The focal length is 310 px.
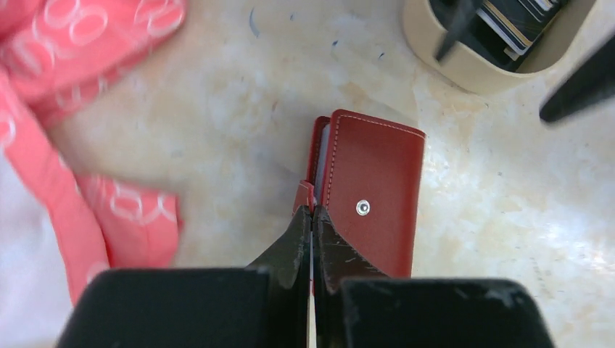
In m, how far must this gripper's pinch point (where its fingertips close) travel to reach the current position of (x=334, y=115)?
0.058

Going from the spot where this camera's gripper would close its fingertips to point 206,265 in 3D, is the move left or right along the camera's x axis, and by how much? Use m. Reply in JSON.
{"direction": "left", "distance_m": 0.069}

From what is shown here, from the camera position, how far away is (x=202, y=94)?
0.693 ft

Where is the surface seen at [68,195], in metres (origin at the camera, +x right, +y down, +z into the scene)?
(-0.141, 0.012, 0.179)

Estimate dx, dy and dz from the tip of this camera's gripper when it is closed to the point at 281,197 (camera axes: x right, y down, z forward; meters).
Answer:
(-0.021, -0.004, 0.061)

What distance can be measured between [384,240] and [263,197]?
8.3cm

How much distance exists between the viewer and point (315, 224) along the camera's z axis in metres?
0.120

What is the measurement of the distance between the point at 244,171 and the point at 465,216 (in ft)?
0.516

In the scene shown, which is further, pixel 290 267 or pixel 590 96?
pixel 590 96

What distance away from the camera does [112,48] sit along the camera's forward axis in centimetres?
18.5

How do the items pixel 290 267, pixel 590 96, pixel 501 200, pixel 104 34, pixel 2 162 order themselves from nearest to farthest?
pixel 290 267
pixel 590 96
pixel 2 162
pixel 104 34
pixel 501 200

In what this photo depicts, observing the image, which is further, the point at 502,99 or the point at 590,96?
the point at 502,99

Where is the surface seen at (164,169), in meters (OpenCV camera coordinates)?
(-0.098, -0.003, 0.206)

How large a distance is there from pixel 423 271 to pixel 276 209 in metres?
0.110

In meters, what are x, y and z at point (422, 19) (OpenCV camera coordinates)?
(0.067, -0.094, 0.189)

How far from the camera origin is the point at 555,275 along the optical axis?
0.222 meters

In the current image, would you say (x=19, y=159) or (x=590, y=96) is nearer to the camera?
(x=590, y=96)

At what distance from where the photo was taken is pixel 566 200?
227mm

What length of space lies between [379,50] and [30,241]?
248 millimetres

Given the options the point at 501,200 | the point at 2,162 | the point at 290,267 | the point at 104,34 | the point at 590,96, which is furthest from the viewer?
the point at 501,200

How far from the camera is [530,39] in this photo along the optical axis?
0.207 m

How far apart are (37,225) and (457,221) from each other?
263 millimetres

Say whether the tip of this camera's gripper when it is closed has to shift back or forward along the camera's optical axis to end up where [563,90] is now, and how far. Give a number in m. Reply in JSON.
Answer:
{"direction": "back", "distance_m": 0.038}

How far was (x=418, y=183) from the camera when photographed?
0.613 ft

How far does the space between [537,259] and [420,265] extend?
8.7 centimetres

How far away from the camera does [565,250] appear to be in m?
0.224

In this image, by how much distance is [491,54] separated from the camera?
0.218 m
